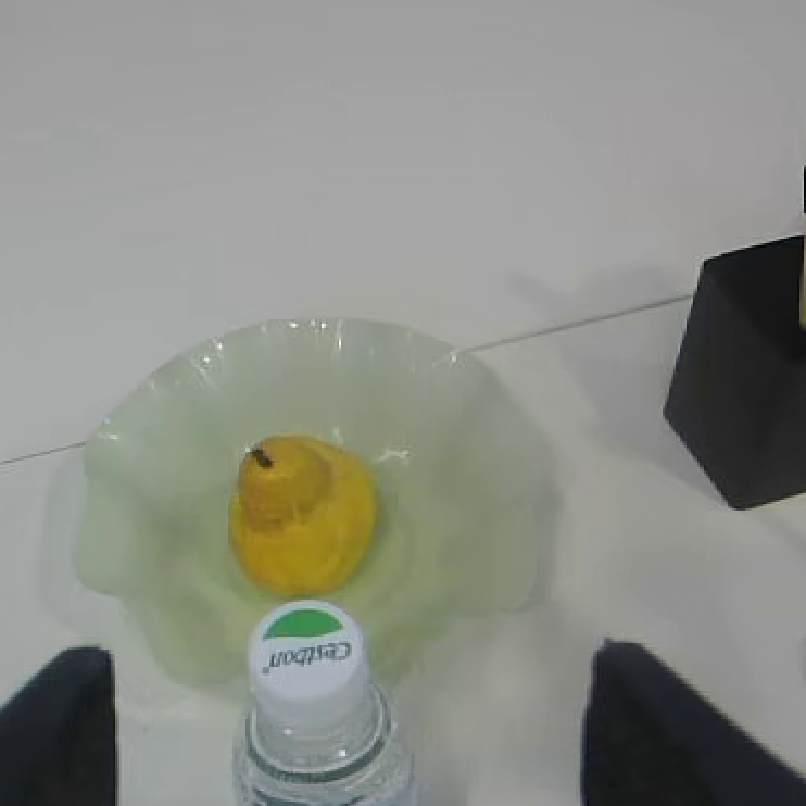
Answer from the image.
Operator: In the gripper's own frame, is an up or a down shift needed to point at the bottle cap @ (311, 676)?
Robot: down
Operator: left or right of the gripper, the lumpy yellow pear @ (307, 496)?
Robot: left
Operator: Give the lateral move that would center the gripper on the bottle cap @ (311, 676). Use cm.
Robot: left by 0.8
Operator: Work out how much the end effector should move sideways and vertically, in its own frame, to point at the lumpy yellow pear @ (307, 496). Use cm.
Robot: left by 1.4, down by 11.4
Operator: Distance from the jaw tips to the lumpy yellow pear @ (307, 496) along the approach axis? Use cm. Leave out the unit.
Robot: 31.5
